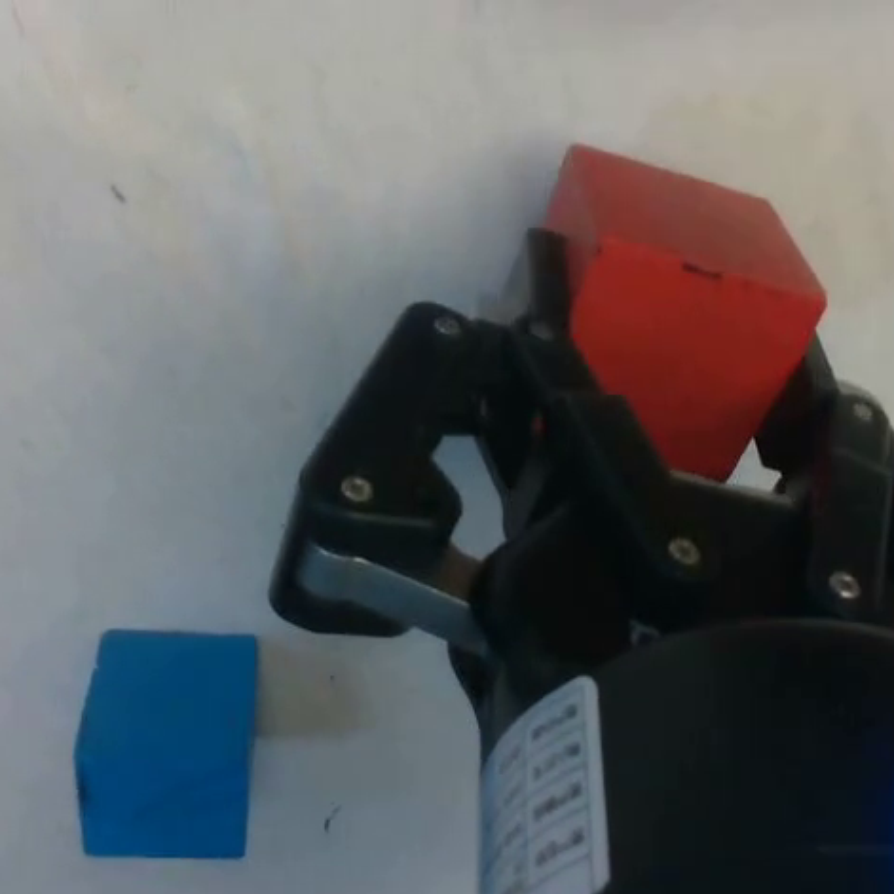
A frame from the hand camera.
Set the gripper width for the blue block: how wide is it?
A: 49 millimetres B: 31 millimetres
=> A: 49 millimetres
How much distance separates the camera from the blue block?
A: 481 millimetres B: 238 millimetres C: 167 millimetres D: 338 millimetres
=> D: 338 millimetres
